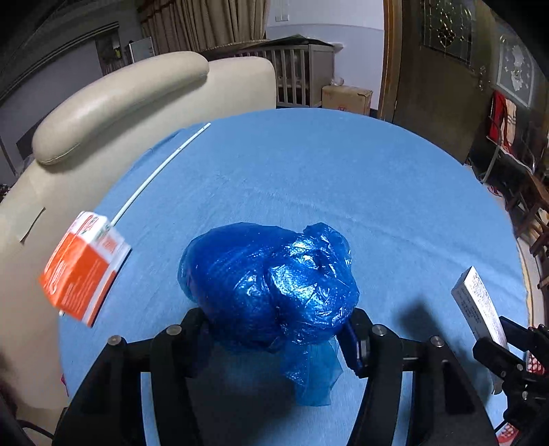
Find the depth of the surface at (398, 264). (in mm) ~202 mm
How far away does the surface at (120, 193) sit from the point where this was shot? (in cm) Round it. ~33 cm
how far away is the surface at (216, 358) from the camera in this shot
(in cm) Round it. ~16 cm
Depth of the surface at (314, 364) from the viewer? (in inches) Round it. ~4 in
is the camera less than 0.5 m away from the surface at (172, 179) Yep
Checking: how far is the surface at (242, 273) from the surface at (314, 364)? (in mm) ~64 mm
